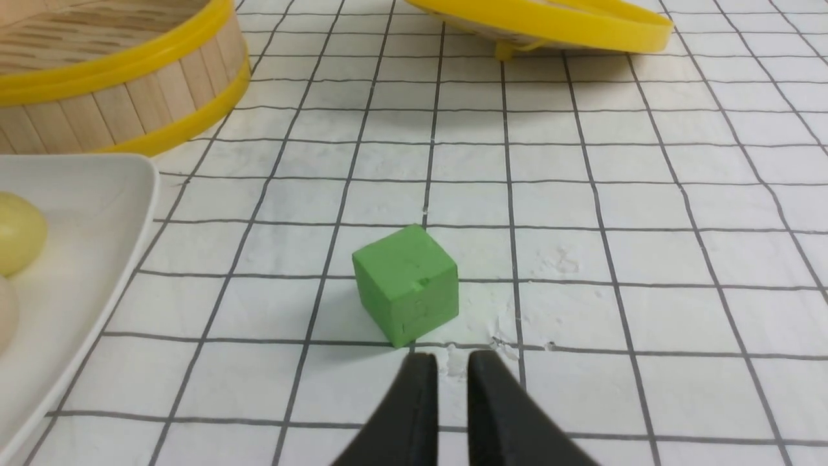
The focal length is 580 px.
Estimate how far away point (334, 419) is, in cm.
23.6
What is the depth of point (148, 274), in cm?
29.9
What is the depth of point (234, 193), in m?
0.344
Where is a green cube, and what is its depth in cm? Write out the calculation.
Location: (407, 283)
Opposite edges: (382, 238), (435, 328)
Apparent size = √((435 − 382)² + (328 − 238)²) = 104 px
Physical size ≈ 4.7 cm
Distance from the camera = focal length × physical size ÷ apparent size = 580 × 4.7 ÷ 104 = 26.2 cm
